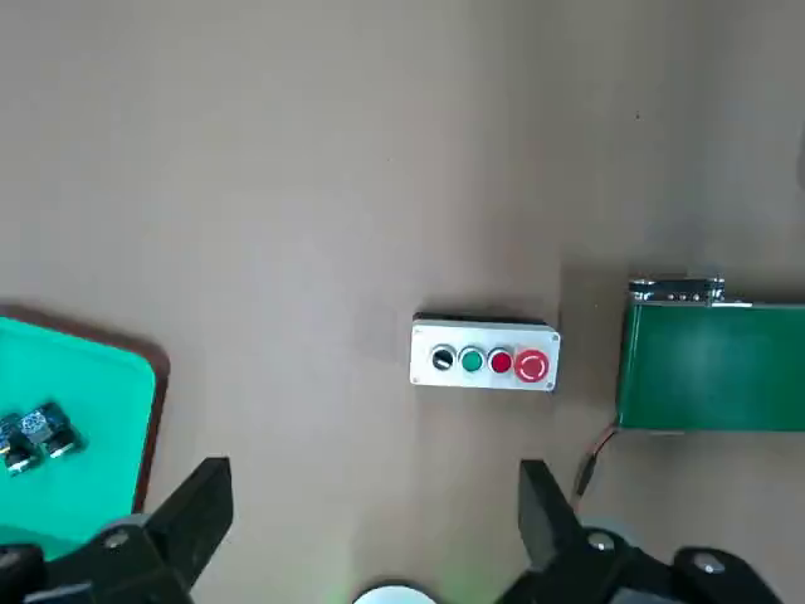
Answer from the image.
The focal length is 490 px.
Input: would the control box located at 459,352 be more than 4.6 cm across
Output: Yes
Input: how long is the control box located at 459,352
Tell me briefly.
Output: I make the control box located at 459,352 about 16.8 cm.
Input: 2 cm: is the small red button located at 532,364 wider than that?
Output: Yes
